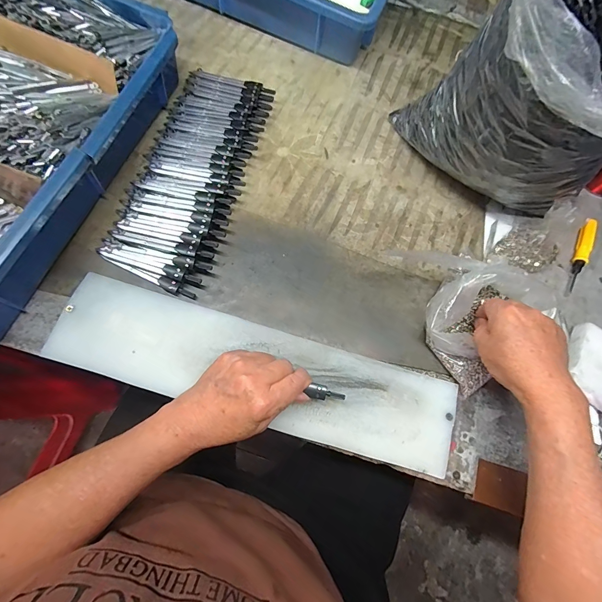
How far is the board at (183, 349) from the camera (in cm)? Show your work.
Edges: (61, 314), (451, 434)
Actual size ≈ 40.8 cm
Size in the image = √((451 − 61)² + (434 − 314)²) = 408 px
Focal length ≈ 340 px
Depth = focal length × actual size ÷ size in the image = 340 × 40.8 ÷ 408 = 34.0 cm
